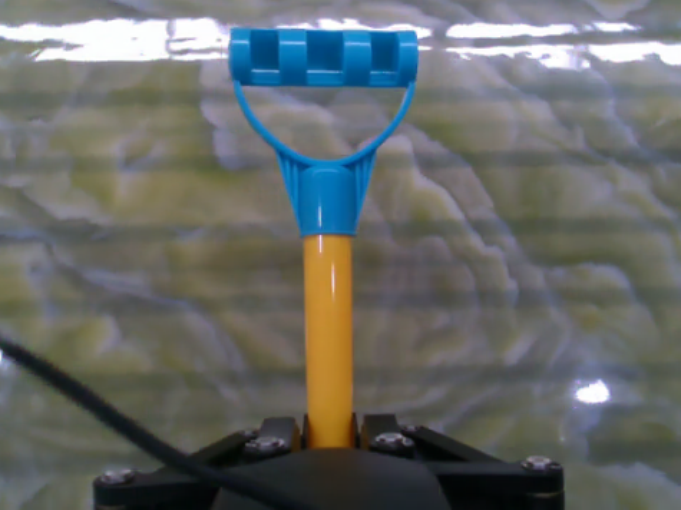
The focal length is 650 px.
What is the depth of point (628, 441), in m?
0.333
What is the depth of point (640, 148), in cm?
36.9
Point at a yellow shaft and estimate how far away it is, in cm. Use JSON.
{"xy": [329, 249], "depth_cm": 16.2}
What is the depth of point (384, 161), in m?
0.367
